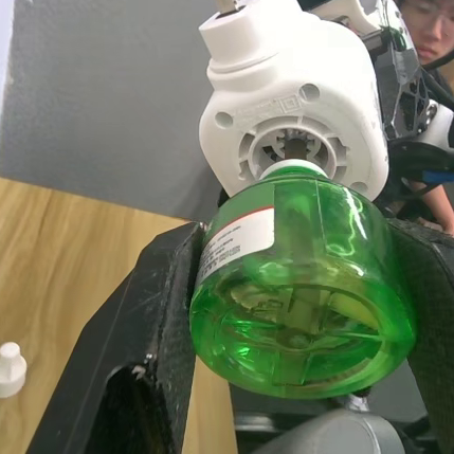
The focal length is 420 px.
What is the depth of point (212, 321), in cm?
7.8
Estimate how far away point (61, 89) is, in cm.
63.2
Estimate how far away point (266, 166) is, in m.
0.126
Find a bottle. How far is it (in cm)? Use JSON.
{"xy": [296, 273], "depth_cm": 6.9}
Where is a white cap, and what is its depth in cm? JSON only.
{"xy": [5, 368], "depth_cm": 27.7}
